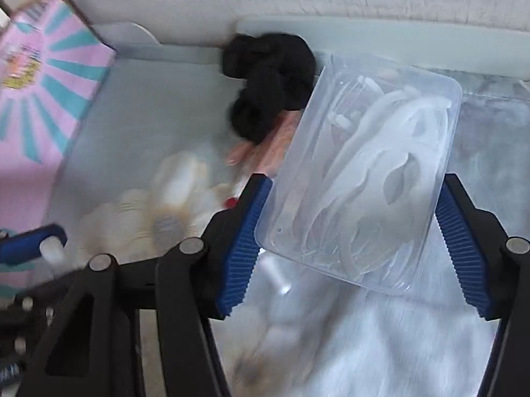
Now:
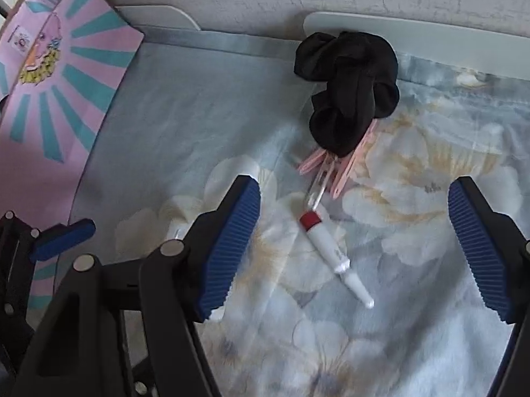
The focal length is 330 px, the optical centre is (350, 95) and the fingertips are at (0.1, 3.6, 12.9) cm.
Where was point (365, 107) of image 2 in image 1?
[271, 97]
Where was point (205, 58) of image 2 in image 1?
[162, 69]
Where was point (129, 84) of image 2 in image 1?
[100, 96]
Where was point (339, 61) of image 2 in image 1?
[252, 57]
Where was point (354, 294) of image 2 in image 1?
[268, 280]
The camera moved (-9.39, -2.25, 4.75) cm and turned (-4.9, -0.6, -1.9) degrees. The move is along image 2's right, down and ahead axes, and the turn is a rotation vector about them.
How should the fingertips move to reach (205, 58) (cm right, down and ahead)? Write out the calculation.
Same point in image 1: (162, 69)
Lens distortion: too large to triangulate
Estimated depth ≈ 23.8 cm
Right of the camera ≈ -11.3 cm
Down from the camera ≈ -2.9 cm
From the fingertips = (right, down, depth) − fingertips = (-11.3, -2.9, 23.8) − (0.1, 3.6, 12.9) = (-11.4, -6.5, 10.9) cm
Between the fingers? no
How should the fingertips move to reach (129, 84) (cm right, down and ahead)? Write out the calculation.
Same point in image 1: (100, 96)
Lens distortion: too large to triangulate
Estimated depth ≈ 24.3 cm
Right of the camera ≈ -19.4 cm
Down from the camera ≈ -0.9 cm
From the fingertips = (right, down, depth) − fingertips = (-19.4, -0.9, 24.3) − (0.1, 3.6, 12.9) = (-19.5, -4.5, 11.4) cm
Between the fingers? no
